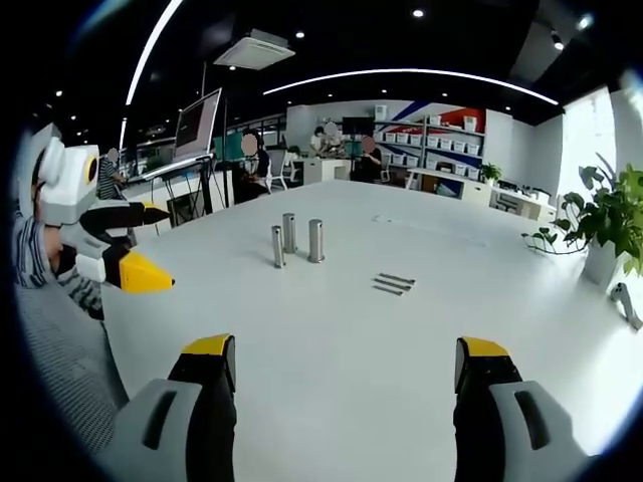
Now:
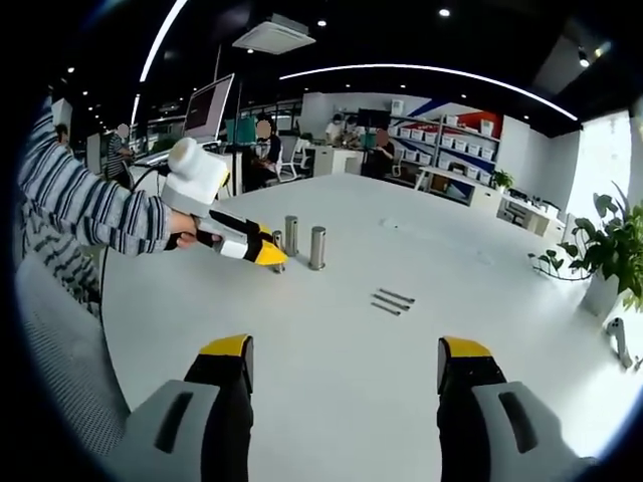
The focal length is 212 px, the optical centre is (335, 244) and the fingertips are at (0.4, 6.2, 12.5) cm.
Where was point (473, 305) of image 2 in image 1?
[473, 284]
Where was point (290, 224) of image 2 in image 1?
[288, 221]
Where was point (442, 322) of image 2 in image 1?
[446, 302]
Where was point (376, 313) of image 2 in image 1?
[377, 295]
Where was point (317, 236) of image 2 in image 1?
[315, 228]
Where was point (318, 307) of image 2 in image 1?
[321, 294]
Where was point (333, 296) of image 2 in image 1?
[334, 283]
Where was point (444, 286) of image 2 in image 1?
[442, 268]
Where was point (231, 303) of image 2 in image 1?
[235, 299]
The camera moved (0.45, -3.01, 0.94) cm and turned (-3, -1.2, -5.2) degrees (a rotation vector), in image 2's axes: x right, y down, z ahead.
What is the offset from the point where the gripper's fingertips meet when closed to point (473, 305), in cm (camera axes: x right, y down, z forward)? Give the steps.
In image 1: (473, 284)
Lens distortion: too large to triangulate
Depth ≈ 26.6 cm
Right of the camera ≈ 21.4 cm
Down from the camera ≈ 9.5 cm
From the fingertips = (right, down, depth) - fingertips = (21.4, 9.5, 26.6) - (0.4, 6.2, 12.5) = (21.0, 3.3, 14.1) cm
Would the fingertips close on that exact spot? no
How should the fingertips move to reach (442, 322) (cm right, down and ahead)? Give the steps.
In image 1: (446, 302)
Lens distortion: too large to triangulate
Depth ≈ 23.6 cm
Right of the camera ≈ 13.9 cm
Down from the camera ≈ 10.2 cm
From the fingertips = (right, down, depth) - fingertips = (13.9, 10.2, 23.6) - (0.4, 6.2, 12.5) = (13.5, 4.0, 11.1) cm
Would the fingertips close on that exact spot? no
